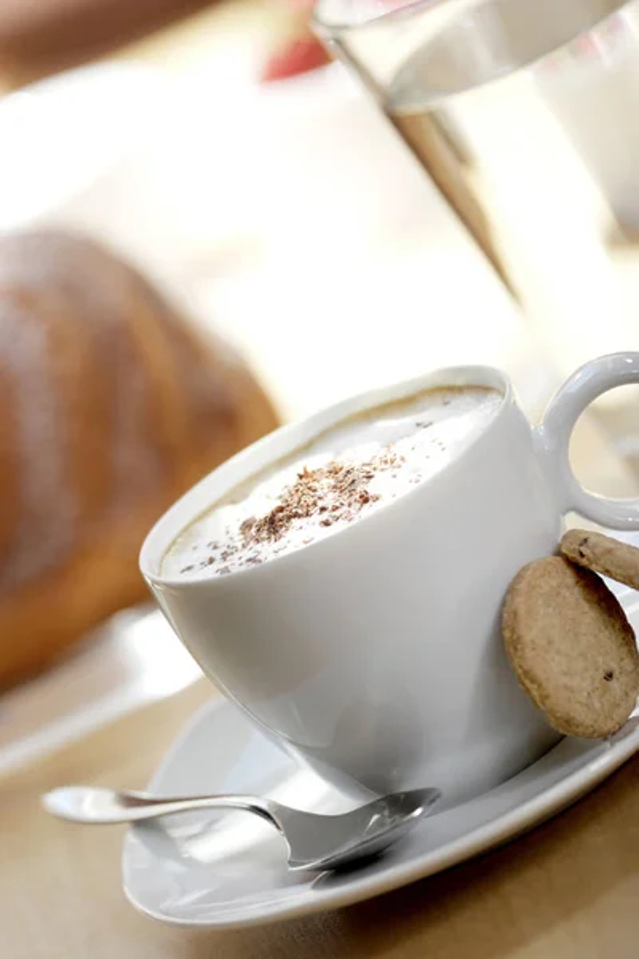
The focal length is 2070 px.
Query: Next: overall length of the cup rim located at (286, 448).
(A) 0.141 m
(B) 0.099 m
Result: B
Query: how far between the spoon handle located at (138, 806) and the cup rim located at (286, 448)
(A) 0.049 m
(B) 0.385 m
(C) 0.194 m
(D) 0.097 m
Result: D
